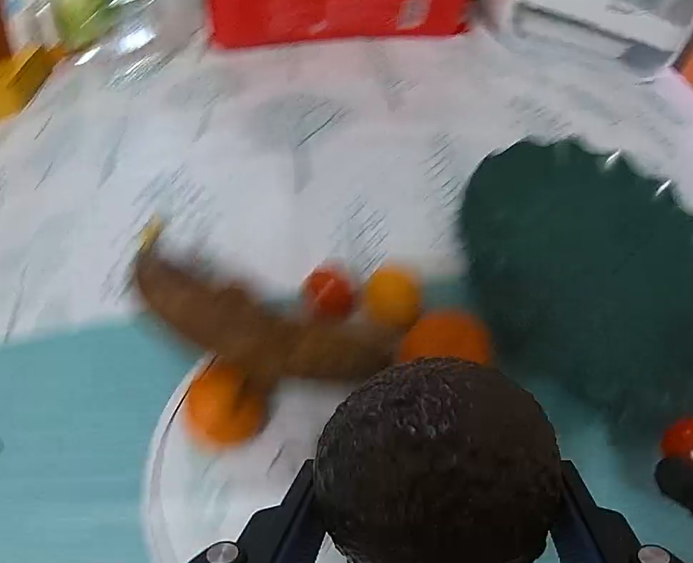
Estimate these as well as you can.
Operator: how far apart point <247, 203> and the white plate at <171, 489>
(in inches)
Robot: 8 inches
Operator: How far back from the lens is the white plate at <171, 489>? (in inches)
Robot: 8 inches
Operator: What is the depth value of point <355, 176>? (in inches)
Robot: 13 inches
